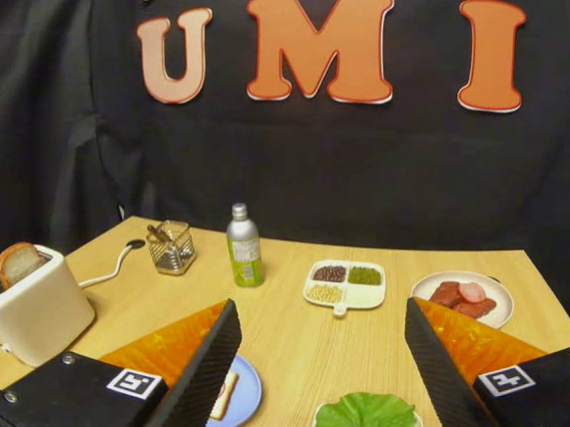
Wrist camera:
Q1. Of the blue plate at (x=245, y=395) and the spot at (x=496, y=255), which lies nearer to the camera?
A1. the blue plate at (x=245, y=395)

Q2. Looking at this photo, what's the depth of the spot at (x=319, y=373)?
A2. approx. 445 millimetres

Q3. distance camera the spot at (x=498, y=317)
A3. approx. 477 millimetres

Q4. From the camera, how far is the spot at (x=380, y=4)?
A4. approx. 584 millimetres

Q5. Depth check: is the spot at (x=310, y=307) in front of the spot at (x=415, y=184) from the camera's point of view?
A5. yes

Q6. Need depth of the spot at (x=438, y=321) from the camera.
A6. approx. 119 millimetres

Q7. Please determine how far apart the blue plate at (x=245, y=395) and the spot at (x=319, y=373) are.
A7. approx. 121 millimetres

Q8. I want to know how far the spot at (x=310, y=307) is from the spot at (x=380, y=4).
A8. approx. 774 millimetres

